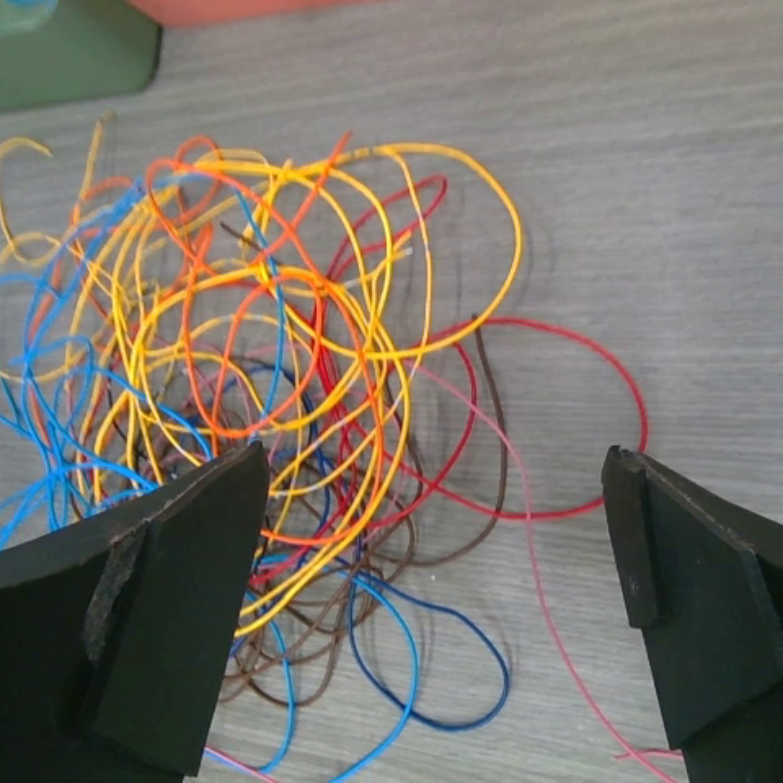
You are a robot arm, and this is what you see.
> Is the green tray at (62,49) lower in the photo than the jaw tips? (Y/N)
N.
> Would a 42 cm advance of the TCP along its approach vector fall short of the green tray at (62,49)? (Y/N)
N.
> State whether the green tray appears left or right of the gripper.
left
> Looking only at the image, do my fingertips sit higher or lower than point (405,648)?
Higher.
